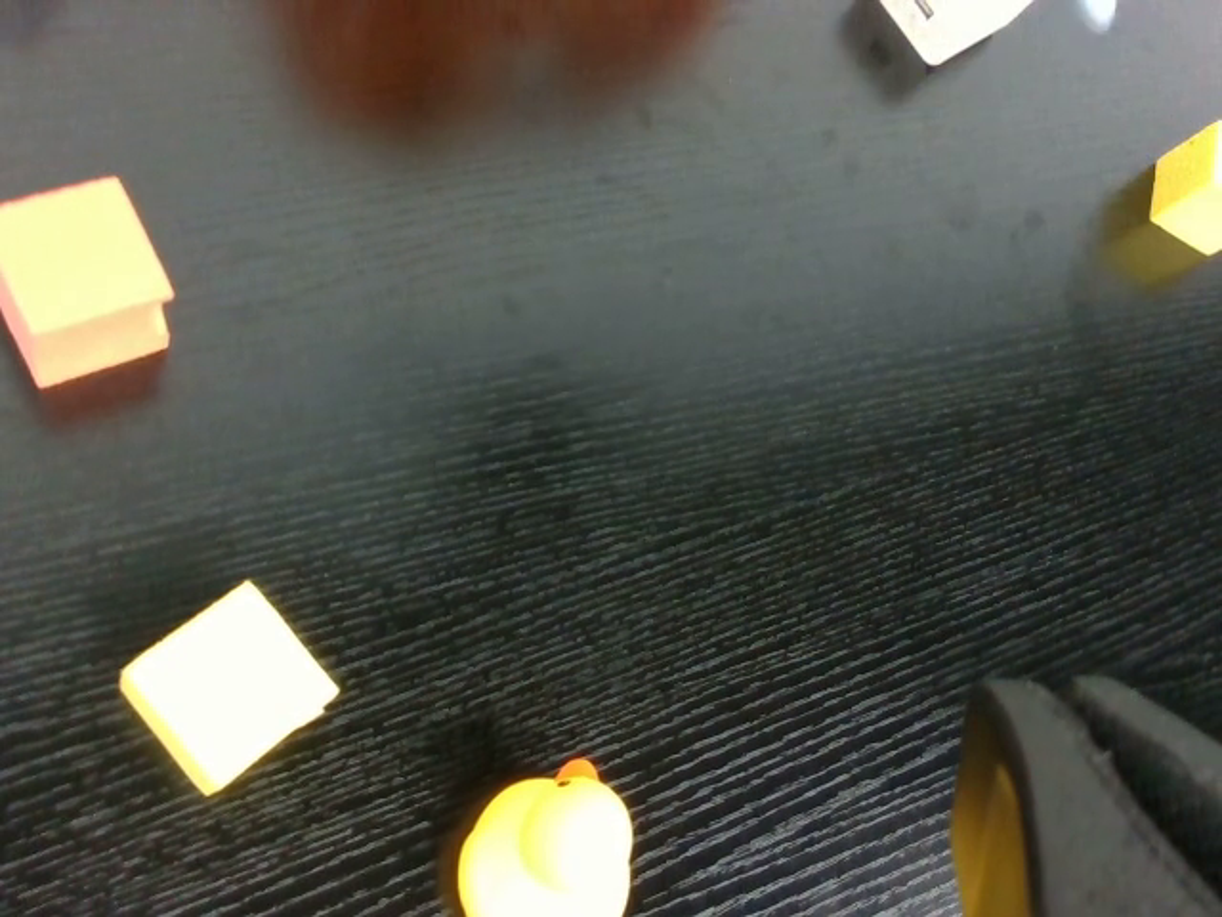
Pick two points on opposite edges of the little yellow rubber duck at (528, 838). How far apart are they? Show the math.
Real size ≈ 4.4 cm
Edges: (468, 838), (632, 838)
Size in the image = 632 − 468 = 164 px
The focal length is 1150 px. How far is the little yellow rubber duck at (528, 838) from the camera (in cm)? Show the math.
Distance from the camera = focal length × real size / size in the image = 1150 × 4.4 / 164 = 30.9 cm
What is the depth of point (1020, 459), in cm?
45.1
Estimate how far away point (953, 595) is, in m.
0.414
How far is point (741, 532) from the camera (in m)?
0.391
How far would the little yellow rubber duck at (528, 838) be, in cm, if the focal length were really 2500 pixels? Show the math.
Distance from the camera = focal length × real size / size in the image = 2500 × 4.4 / 164 = 67.1 cm
